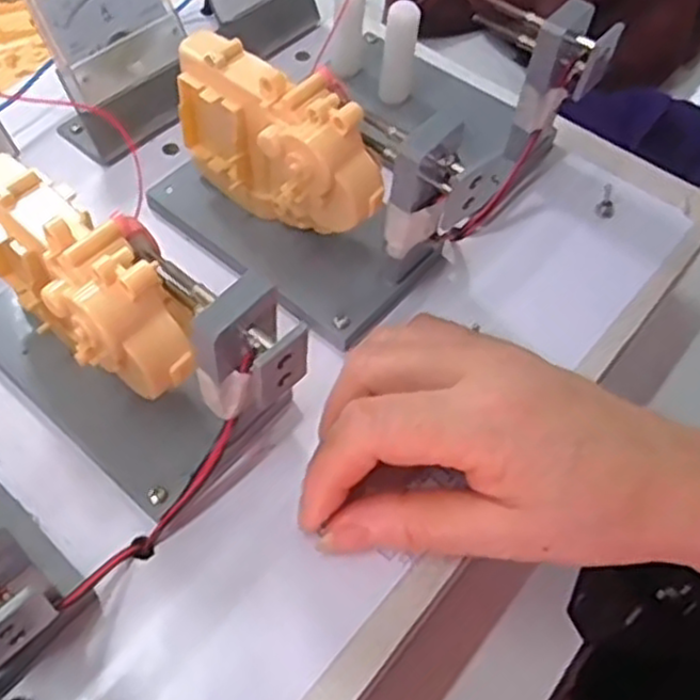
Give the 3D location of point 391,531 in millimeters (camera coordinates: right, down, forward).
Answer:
(13, 60, 264)

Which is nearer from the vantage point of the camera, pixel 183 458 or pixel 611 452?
pixel 611 452

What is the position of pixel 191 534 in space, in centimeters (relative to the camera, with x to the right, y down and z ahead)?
(-5.6, 6.4, 27.5)

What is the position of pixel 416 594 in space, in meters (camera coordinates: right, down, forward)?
(0.022, 0.082, 0.270)

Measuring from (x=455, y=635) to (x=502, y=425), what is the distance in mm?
122

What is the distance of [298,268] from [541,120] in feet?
0.423

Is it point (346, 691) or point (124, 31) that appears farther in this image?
point (124, 31)

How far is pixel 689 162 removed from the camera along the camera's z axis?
1.455 feet

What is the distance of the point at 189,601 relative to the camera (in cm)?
26.5

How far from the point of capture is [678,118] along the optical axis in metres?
0.447

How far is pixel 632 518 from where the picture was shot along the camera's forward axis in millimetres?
253

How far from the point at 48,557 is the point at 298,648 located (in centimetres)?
9.0

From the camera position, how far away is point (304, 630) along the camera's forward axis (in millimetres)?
264

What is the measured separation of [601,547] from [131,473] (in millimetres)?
161

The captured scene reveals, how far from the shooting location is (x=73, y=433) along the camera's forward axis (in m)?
0.287

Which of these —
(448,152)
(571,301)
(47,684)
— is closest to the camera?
(47,684)

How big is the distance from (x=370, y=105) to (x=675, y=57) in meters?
0.274

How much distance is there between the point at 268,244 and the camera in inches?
13.18

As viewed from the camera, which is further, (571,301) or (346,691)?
(571,301)

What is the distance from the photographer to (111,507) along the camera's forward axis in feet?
0.900

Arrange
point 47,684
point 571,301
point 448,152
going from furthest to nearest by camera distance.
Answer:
1. point 571,301
2. point 448,152
3. point 47,684

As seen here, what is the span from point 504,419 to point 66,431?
0.160m

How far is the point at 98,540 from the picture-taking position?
0.880 ft
